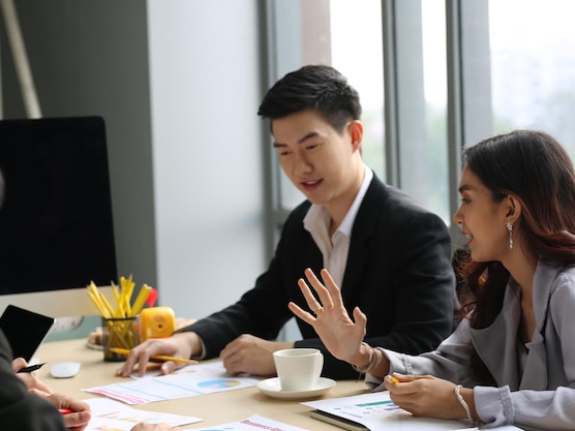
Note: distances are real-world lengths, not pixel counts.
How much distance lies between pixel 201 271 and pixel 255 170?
1.64 feet

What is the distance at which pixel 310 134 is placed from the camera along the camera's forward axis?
2.42 m

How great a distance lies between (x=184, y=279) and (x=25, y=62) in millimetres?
1277

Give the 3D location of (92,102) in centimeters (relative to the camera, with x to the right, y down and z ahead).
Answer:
(-91, -53, 449)

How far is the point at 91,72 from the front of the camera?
14.7 ft

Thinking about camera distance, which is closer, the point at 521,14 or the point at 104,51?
the point at 521,14

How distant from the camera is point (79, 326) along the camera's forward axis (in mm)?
2848

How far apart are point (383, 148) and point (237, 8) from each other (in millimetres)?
1020

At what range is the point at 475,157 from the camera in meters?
1.88

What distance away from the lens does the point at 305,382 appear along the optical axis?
1.96 meters

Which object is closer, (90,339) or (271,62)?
(90,339)

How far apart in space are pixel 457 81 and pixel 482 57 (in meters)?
0.11

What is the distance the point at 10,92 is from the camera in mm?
5278

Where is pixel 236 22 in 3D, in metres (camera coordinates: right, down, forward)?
(-0.22, -0.83, 4.11)

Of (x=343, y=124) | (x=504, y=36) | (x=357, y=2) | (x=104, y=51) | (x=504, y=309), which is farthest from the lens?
(x=104, y=51)

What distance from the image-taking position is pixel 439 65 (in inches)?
127

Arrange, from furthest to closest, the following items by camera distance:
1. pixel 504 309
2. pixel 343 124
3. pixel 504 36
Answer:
pixel 504 36 → pixel 343 124 → pixel 504 309

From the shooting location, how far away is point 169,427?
1632 mm

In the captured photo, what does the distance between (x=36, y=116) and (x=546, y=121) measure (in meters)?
2.42

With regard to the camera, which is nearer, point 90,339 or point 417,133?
point 90,339

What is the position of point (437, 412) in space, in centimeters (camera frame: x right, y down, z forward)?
(27, 35, 172)

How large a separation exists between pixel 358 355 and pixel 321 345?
7.9 inches

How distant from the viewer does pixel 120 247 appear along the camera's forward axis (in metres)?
4.33
